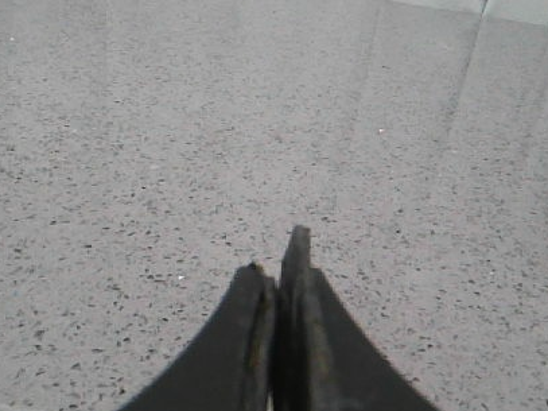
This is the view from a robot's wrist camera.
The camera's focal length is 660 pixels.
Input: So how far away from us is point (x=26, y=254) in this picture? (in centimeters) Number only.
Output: 24.5
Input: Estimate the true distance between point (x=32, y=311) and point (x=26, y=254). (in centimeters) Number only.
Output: 3.3
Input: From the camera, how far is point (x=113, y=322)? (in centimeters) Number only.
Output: 22.0
